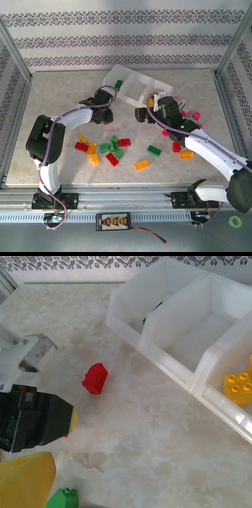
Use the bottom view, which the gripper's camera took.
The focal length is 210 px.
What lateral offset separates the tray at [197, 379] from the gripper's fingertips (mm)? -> Right by 59 mm.
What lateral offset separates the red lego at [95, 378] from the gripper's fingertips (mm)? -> Left by 102 mm.
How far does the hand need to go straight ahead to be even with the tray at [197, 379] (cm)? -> ~19 cm.
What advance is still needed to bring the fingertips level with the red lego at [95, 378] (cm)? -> ~25 cm.
